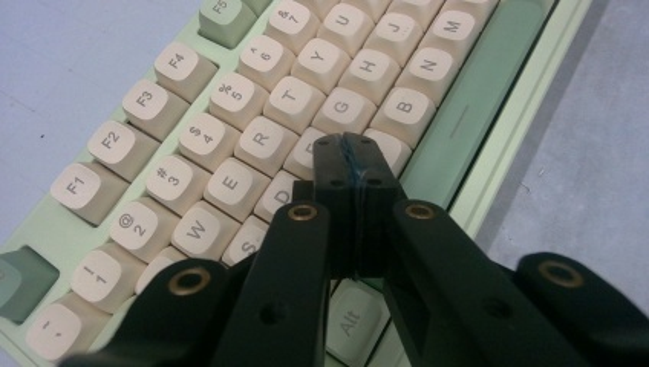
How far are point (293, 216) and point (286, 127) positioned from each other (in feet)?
0.172

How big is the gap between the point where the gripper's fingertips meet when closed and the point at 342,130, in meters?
0.015

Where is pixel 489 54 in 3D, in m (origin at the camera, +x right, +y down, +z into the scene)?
(0.058, -0.046, 0.116)

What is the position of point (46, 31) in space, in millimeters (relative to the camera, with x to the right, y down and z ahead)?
(-172, -95, 204)

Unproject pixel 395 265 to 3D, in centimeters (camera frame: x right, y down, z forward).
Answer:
(1.7, 2.0, 8.0)

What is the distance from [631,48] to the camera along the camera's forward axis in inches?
5.41

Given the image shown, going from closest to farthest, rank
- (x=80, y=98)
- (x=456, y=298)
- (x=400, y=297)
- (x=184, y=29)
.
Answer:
1. (x=456, y=298)
2. (x=400, y=297)
3. (x=184, y=29)
4. (x=80, y=98)

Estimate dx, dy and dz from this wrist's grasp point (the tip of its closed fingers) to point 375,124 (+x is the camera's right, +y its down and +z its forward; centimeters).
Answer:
(1.3, -1.6, 0.6)

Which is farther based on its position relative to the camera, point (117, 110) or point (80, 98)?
point (80, 98)

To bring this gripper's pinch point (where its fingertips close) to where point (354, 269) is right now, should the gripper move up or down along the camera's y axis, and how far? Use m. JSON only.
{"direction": "down", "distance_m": 0.027}

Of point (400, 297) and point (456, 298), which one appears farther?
point (400, 297)

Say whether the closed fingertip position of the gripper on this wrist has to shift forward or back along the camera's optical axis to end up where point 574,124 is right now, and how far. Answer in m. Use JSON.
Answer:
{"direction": "forward", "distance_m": 0.023}

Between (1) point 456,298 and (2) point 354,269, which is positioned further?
(2) point 354,269

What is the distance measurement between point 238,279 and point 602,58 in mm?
167

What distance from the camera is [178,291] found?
0.195 ft

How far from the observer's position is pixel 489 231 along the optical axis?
12.2 cm

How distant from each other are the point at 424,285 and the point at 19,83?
0.248 meters

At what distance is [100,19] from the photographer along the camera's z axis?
20.0 cm

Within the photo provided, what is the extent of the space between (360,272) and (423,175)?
39mm

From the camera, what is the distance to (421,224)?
0.239 ft

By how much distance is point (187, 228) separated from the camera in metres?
0.108

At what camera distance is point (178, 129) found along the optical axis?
0.411 ft

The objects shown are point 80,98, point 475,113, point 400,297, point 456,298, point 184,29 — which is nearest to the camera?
point 456,298

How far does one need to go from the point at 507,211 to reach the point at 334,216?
77 millimetres

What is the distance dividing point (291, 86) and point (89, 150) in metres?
0.075

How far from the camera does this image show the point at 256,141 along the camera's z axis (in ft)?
0.379

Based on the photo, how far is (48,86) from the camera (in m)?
0.188
